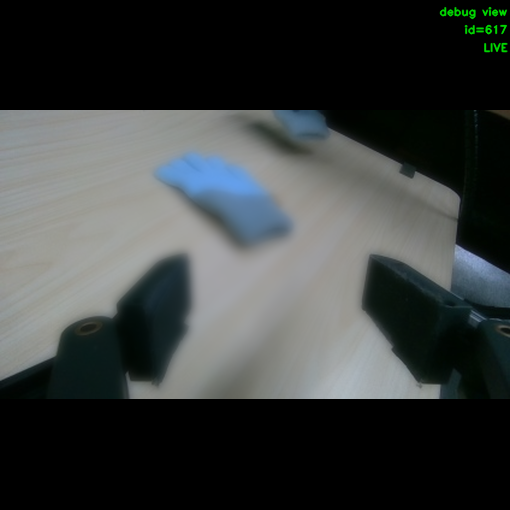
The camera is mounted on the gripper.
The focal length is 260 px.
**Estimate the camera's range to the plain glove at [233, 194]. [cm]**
~22.4 cm.

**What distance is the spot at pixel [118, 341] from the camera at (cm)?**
~5.9 cm.

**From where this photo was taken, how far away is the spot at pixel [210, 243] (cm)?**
~19.9 cm.

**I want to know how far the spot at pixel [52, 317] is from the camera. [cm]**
~13.6 cm.

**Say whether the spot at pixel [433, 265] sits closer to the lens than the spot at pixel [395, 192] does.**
Yes.

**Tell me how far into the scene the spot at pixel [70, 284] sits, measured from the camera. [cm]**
~15.1 cm.

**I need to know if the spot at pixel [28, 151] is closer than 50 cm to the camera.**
Yes.

